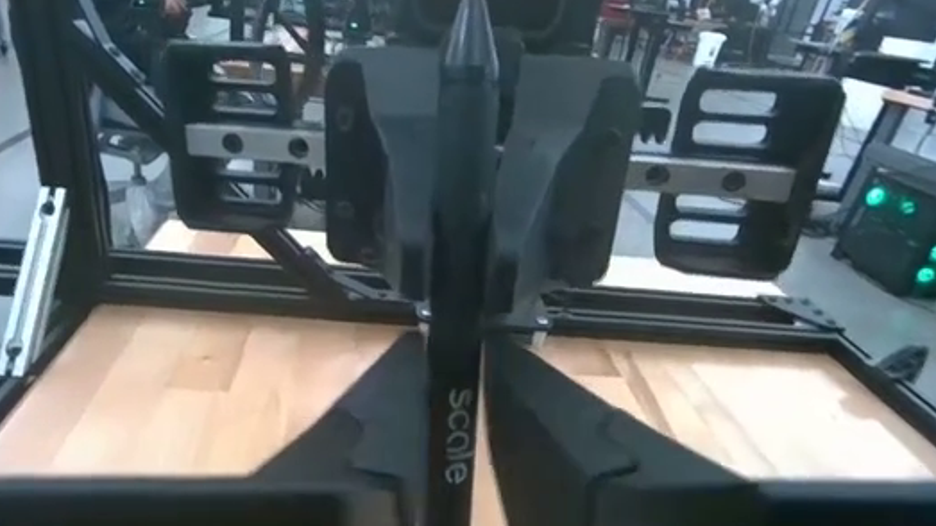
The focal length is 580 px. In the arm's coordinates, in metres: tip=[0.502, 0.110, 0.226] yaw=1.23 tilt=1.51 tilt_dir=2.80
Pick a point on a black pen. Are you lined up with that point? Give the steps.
Black pen: at (448, 272)
Spot straight below the gripper: (461, 370)
Offset right in the image: about -0.006 m
Offset up in the image: about -0.006 m, ignoring height (the point only appears above the landing spot because of the viewpoint)
Image right, in the arm's axes = (cos(yaw), sin(yaw)) = (cos(1.23), sin(1.23)) = (0.334, 0.942)
Image up, in the arm's axes = (-sin(yaw), cos(yaw)) = (-0.942, 0.334)
Move = offset right * image right + offset up * image up = -0.006 * (0.334, 0.942) + (-0.006) * (-0.942, 0.334) = (0.004, -0.008) m
Goal = tip + move = (0.502, 0.110) + (0.004, -0.008) = (0.506, 0.102) m
Distance to move = sqrt(0.004^2 + (-0.008)^2) = 0.009 m
Lined up (within 0.02 m)? 0.009 < 0.02, so yes
